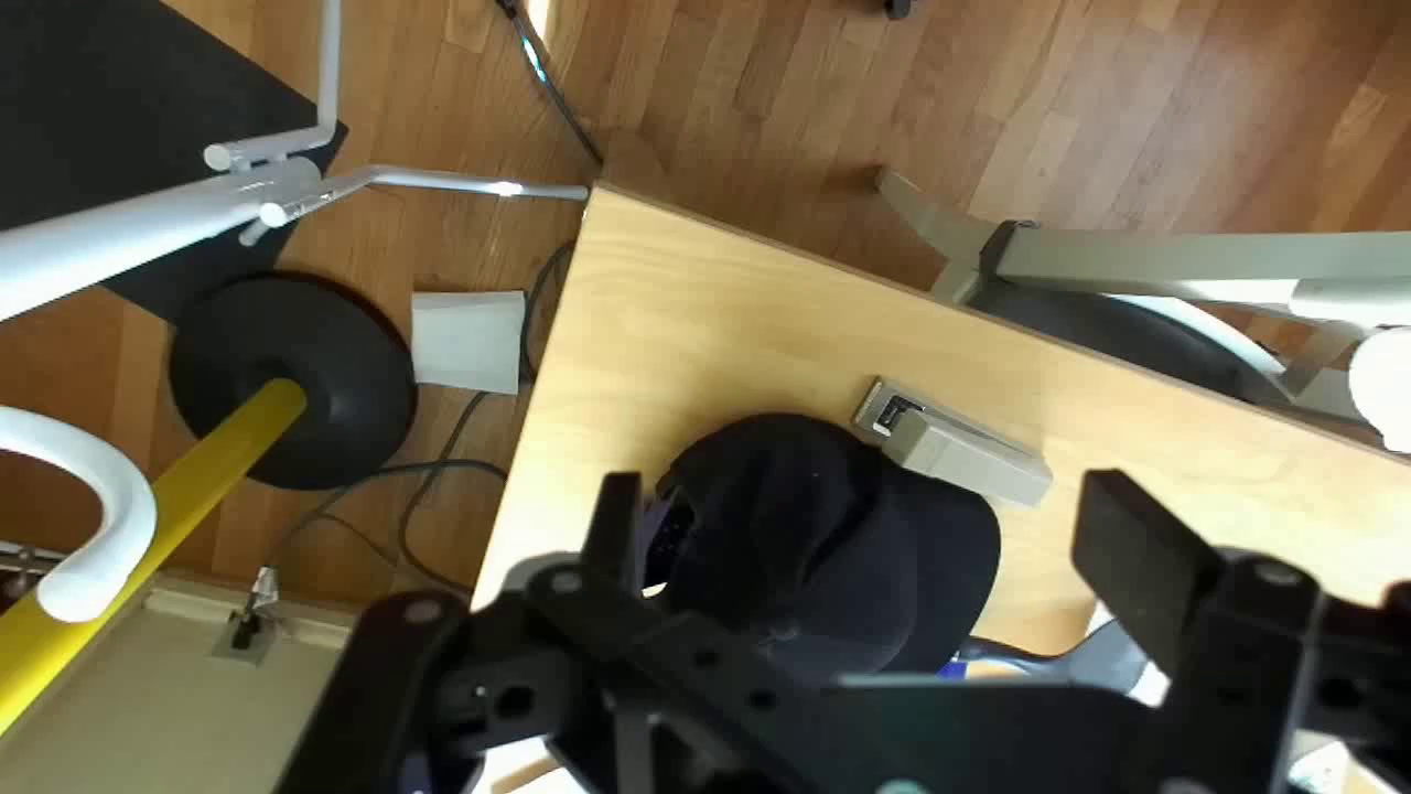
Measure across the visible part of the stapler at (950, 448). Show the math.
True span ≈ 13.4 cm
Edge pixels: (861, 406), (1046, 493)
Span in the image = √((1046 − 861)² + (493 − 406)²) = 204 px
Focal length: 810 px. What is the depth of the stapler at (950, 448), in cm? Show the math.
Depth = focal length × true span / span in the image = 810 × 13.4 / 204 = 53.2 cm
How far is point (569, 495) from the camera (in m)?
0.54
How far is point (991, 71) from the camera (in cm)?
117.3
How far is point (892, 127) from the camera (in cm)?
118.7
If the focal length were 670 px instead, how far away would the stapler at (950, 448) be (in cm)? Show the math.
Depth = focal length × true span / span in the image = 670 × 13.4 / 204 = 44.0 cm
